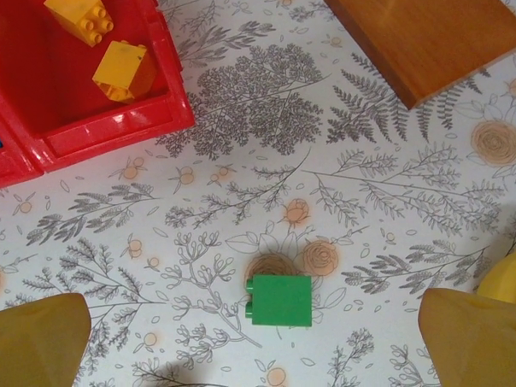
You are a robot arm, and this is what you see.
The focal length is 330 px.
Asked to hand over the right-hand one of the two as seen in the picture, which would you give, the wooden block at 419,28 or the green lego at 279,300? the wooden block
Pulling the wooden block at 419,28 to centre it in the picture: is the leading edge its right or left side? left
